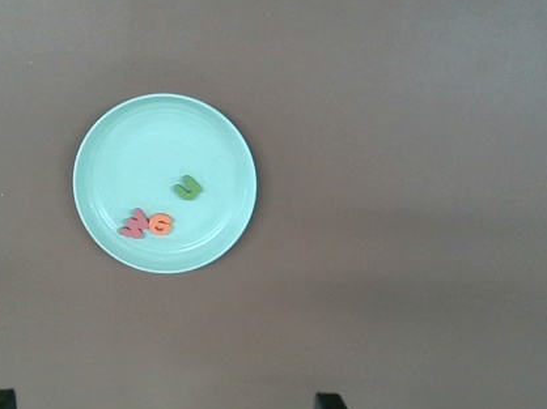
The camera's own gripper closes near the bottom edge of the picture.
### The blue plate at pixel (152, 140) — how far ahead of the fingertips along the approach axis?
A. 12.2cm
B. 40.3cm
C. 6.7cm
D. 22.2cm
B. 40.3cm

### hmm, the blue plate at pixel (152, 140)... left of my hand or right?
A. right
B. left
B. left

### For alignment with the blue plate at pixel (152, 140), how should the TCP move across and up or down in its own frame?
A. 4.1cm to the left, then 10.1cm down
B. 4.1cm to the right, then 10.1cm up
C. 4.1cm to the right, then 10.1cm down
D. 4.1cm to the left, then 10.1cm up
D. 4.1cm to the left, then 10.1cm up

